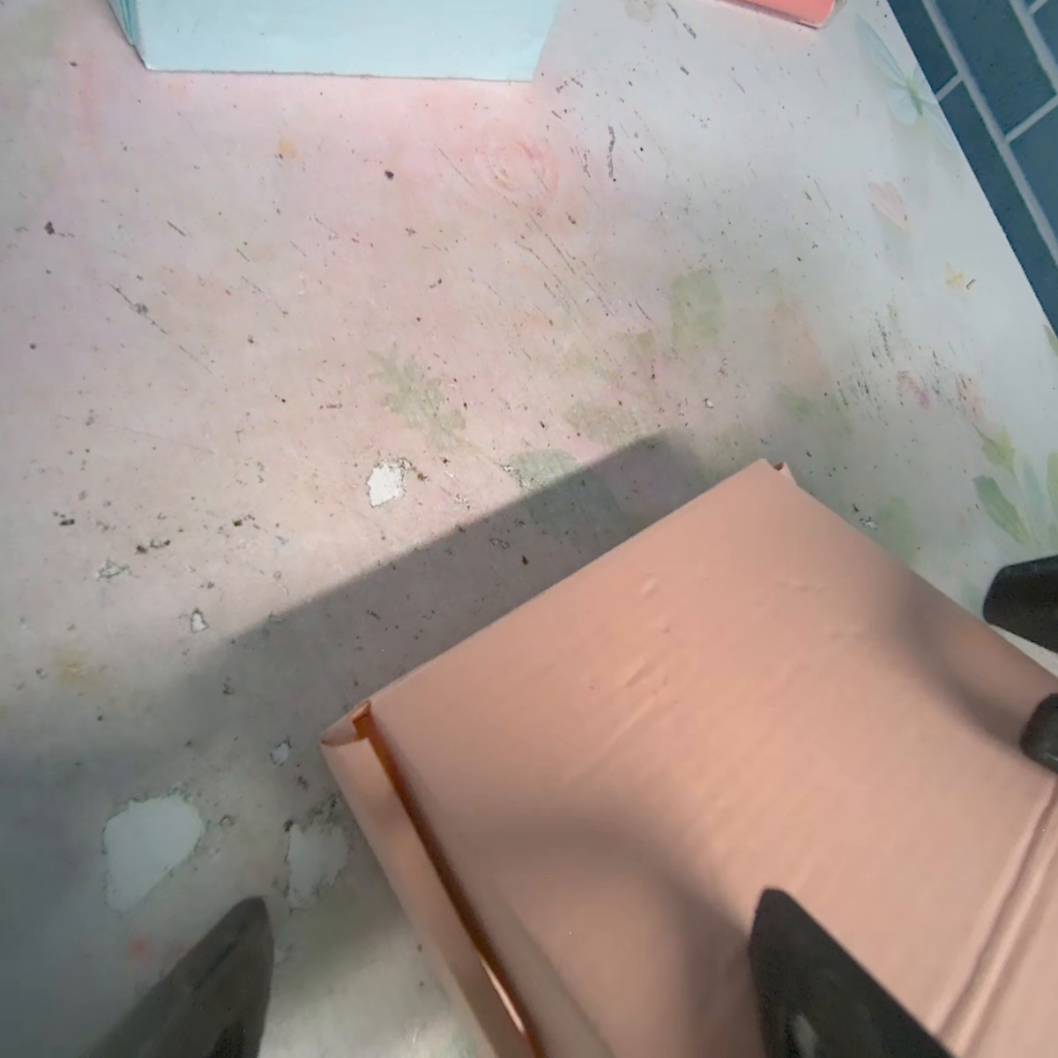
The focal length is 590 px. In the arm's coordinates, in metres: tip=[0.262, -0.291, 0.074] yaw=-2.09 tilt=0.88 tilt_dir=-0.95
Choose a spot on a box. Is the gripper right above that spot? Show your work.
Box: pixel (737, 714)
Spot straight below the gripper: (495, 920)
Gap right in the image ≈ 0.056 m
Gap up in the image ≈ 0.032 m
Image right, in the arm's axes = (cos(yaw), sin(yaw)) = (cos(-2.09), sin(-2.09)) = (-0.496, -0.868)
Image up, in the arm's axes = (-sin(yaw), cos(yaw)) = (0.868, -0.496)
Move = gap right × image right + gap up × image up = 0.056 × (-0.496, -0.868) + 0.032 × (0.868, -0.496) = (0.000, -0.064) m
New position = tip + move = (0.262, -0.291) + (0.000, -0.064) = (0.262, -0.355) m
Length of the move = √(0.000² + (-0.064)²) = 0.064 m
Lined up (within 0.02 m)? 0.064 ≥ 0.02, so no
